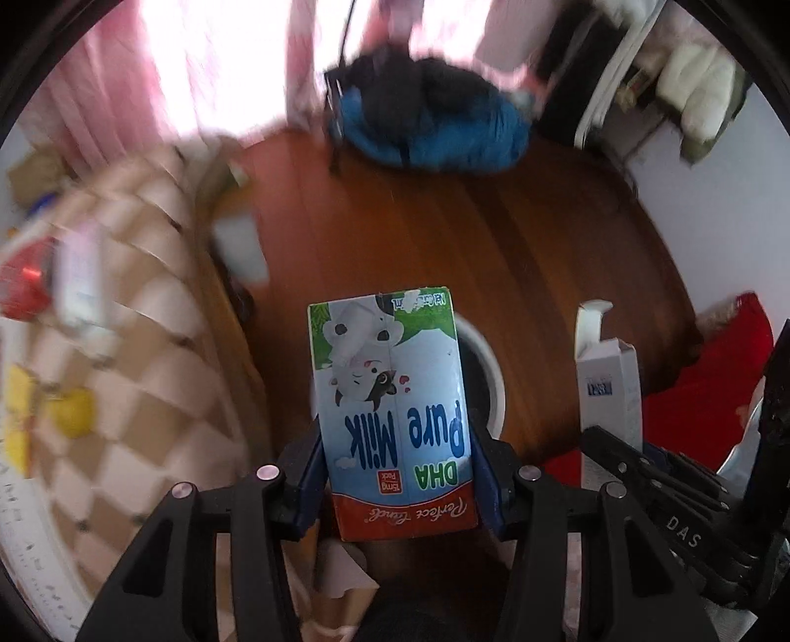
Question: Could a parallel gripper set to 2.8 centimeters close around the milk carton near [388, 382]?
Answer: No

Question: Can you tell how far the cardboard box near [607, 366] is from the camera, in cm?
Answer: 12.8 centimeters

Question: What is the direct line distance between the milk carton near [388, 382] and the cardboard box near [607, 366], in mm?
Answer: 117 millimeters

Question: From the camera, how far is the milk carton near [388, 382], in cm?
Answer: 9.2 centimeters

